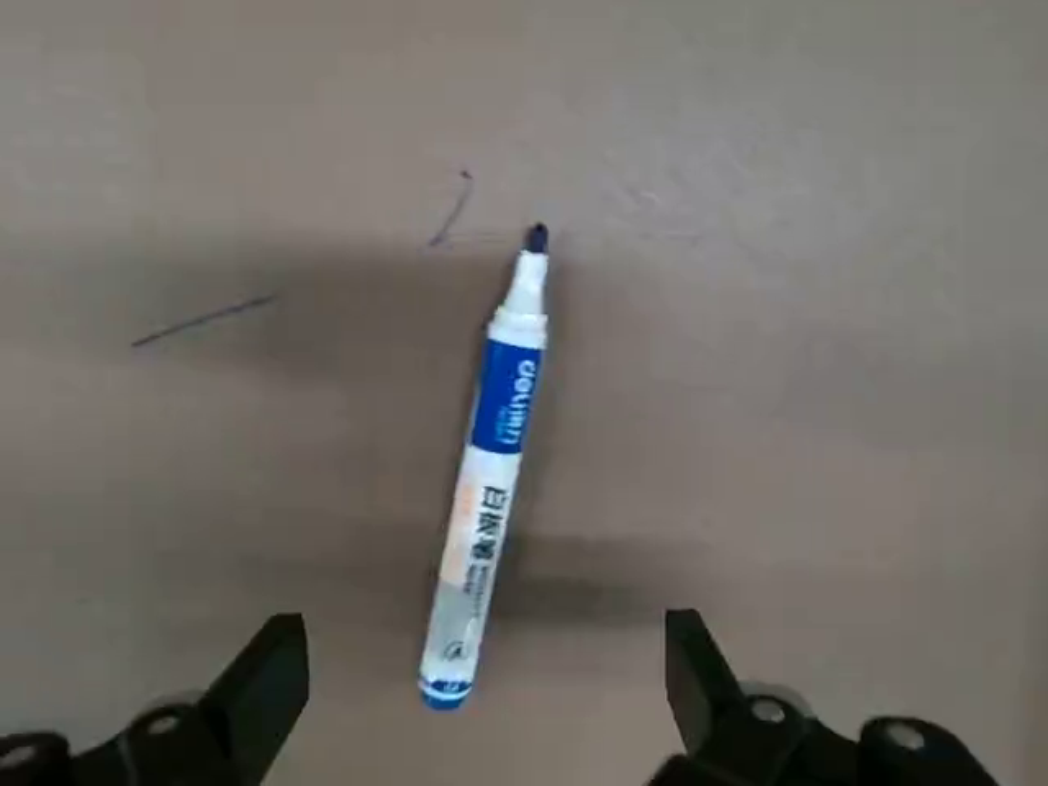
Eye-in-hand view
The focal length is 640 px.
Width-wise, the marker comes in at 0.6 inches.
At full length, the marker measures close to 5.4 inches.
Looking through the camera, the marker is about 6.5 inches away.
